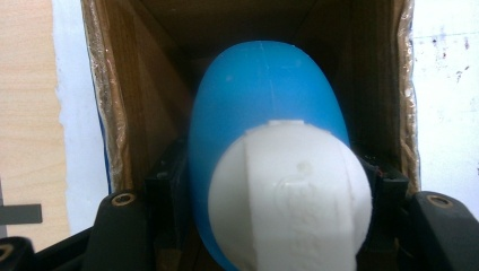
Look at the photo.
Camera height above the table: 24.9 cm
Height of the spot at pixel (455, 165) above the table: 0.0 cm
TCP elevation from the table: 13.6 cm
